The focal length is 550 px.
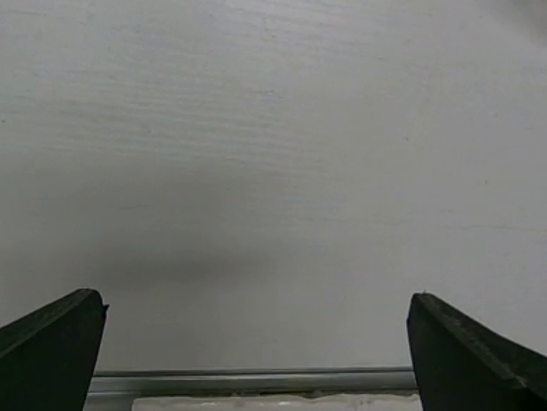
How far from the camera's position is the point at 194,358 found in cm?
30.0

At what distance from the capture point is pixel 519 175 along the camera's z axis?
300 millimetres

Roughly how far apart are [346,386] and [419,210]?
0.115 m

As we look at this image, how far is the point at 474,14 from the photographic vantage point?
266mm

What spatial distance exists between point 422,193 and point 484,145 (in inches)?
1.58

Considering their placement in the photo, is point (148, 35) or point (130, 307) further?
point (130, 307)

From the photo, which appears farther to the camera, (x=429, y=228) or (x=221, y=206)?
(x=429, y=228)

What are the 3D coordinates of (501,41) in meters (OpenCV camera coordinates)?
(0.111, -0.079, 0.273)

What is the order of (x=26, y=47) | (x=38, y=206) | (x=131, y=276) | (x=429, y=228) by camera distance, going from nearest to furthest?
(x=26, y=47)
(x=38, y=206)
(x=131, y=276)
(x=429, y=228)

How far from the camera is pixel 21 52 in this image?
0.235 metres

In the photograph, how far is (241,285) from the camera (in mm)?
290

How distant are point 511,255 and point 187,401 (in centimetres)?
20.3

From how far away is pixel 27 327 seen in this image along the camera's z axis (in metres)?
0.111

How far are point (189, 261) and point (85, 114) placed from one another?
86 millimetres

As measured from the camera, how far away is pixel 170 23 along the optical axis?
0.794 feet

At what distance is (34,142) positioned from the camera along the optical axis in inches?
9.74

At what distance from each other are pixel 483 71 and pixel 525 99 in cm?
3.0

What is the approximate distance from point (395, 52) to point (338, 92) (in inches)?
1.28

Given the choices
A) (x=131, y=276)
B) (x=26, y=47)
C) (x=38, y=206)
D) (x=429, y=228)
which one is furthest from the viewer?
(x=429, y=228)

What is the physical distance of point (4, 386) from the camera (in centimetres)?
9.6

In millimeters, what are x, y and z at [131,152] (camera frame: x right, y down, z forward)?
(-66, -24, 257)

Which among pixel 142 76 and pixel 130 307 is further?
pixel 130 307

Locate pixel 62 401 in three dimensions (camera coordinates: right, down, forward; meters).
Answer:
(-0.048, 0.044, 0.121)
